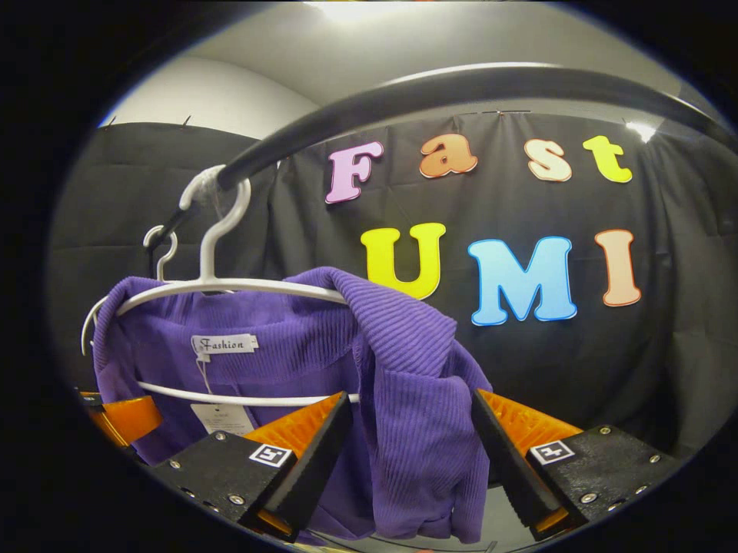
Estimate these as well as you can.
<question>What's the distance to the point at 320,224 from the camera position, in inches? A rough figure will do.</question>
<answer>Approximately 39 inches.</answer>
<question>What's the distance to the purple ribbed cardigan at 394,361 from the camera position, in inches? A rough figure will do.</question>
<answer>Approximately 5 inches.</answer>
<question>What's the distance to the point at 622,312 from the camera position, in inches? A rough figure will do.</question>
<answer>Approximately 19 inches.</answer>
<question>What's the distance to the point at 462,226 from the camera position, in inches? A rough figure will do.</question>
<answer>Approximately 30 inches.</answer>
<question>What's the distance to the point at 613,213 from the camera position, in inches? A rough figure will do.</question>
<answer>Approximately 20 inches.</answer>
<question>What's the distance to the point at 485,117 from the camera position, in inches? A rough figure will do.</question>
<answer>Approximately 29 inches.</answer>
